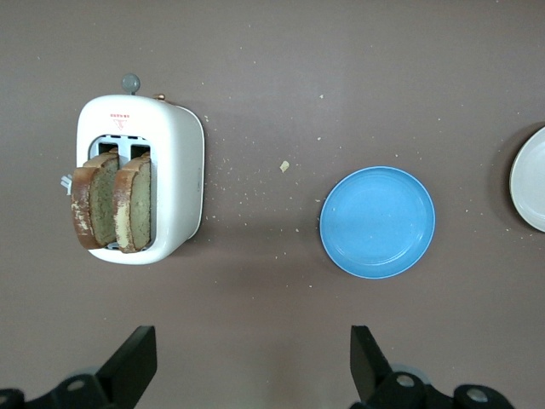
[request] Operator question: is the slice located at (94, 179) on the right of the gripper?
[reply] no
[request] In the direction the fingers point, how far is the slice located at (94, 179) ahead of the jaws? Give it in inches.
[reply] 8.1 in
